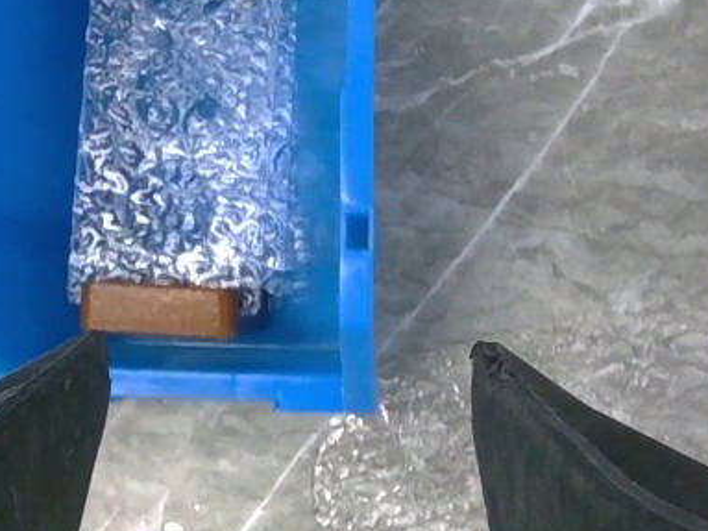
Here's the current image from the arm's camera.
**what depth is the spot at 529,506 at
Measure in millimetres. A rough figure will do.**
108

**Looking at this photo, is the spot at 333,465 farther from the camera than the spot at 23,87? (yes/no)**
Yes

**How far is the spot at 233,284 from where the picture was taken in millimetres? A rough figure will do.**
297

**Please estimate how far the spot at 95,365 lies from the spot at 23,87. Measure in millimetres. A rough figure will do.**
197

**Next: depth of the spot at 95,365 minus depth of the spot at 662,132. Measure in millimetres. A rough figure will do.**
-222

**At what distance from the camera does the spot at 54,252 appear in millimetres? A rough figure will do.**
324

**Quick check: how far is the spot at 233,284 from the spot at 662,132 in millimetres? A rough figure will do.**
206

